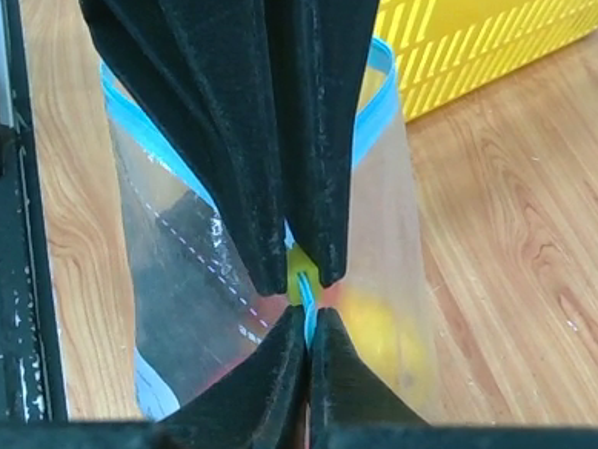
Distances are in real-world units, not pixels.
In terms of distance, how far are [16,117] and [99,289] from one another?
0.590ft

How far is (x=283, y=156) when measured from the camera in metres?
0.127

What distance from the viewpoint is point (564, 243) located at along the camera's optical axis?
47.5cm

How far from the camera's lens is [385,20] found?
0.366m

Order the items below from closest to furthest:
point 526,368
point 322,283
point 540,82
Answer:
point 322,283 → point 526,368 → point 540,82

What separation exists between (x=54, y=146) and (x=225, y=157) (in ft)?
1.330

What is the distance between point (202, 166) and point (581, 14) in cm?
54.2

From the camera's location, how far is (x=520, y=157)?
52.5 centimetres

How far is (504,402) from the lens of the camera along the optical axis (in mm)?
393

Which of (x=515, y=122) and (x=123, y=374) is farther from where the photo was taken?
(x=515, y=122)

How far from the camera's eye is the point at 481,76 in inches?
21.06

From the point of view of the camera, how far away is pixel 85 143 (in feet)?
1.605

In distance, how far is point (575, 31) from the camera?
0.586 m

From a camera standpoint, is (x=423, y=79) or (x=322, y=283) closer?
(x=322, y=283)

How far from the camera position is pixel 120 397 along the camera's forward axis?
37.5 cm

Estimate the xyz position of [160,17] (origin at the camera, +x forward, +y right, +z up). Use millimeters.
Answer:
(126, -28, 42)

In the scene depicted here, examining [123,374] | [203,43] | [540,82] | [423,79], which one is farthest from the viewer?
[540,82]

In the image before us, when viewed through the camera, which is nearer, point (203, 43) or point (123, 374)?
point (203, 43)

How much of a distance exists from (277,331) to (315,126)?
4.2cm

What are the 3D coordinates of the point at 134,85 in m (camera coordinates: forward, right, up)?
(0.143, -0.038, 0.032)

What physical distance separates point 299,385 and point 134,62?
0.287 ft

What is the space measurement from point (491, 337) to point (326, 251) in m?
0.325

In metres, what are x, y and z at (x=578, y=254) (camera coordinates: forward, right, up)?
(0.470, 0.227, -0.024)
